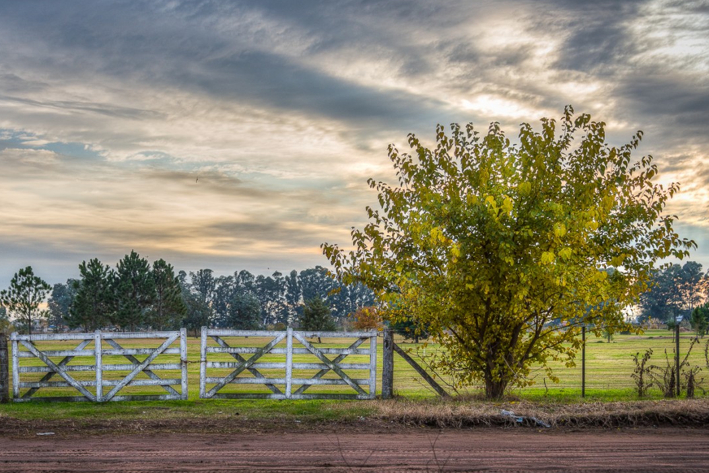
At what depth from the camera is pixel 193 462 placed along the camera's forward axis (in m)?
9.41

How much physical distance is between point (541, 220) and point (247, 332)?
26.5 feet

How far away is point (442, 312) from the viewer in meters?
15.5

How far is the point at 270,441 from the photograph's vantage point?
36.8 feet

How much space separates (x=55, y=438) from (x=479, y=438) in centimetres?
718

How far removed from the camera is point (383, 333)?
56.0 ft

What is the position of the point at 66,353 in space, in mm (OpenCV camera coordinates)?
(-6846, 2785, 16091)

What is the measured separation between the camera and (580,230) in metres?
14.8

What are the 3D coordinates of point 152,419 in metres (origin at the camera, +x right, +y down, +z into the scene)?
(-3.97, 3.59, 13.37)

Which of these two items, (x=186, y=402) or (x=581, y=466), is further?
(x=186, y=402)

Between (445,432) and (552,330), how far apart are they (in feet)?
17.2

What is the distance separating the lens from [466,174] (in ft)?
52.7

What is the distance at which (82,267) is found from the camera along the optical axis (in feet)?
210

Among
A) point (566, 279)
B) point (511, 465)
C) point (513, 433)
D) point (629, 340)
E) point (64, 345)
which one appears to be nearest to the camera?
point (511, 465)

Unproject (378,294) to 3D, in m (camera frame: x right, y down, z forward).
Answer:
(0.55, 1.35, 15.81)

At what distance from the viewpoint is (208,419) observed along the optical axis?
44.0 ft

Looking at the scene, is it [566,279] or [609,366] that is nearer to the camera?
[566,279]

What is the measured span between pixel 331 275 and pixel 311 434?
15.2ft

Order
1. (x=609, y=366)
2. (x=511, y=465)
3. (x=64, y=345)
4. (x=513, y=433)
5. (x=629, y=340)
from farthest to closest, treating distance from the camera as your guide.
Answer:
(x=629, y=340) > (x=64, y=345) > (x=609, y=366) > (x=513, y=433) > (x=511, y=465)

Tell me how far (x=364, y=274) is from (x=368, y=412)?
11.2 feet

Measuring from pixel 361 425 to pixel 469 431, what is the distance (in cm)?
202

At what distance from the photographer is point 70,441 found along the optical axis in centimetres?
1121
